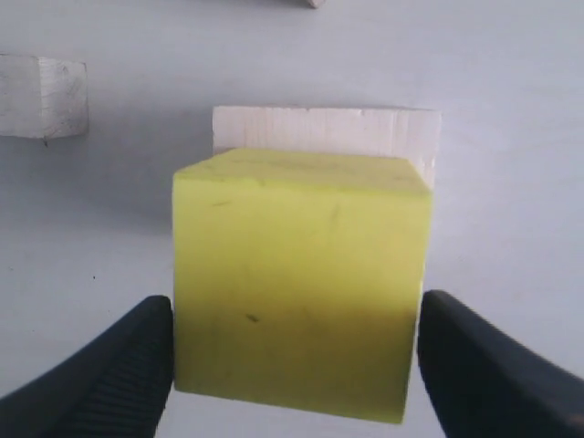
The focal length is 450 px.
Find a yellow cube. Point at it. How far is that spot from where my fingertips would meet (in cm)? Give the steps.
Where the fingertips would meet: pixel (296, 328), depth ≈ 12.0 cm
Yellow cube: pixel (301, 246), depth ≈ 10.1 cm
Ahead = object depth − fingertip depth = 10.1 − 12.0 = -1.9 cm
Right of the fingertips ≈ 0.1 cm
Down from the fingertips ≈ -2.4 cm
Straight-line distance = √(ahead² + right² + down²) = √((-1.9)² + 0.1² + (-2.4)²) = 3.1 cm
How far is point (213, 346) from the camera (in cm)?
10.9
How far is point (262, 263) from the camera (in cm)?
10.3
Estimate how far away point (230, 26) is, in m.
0.23
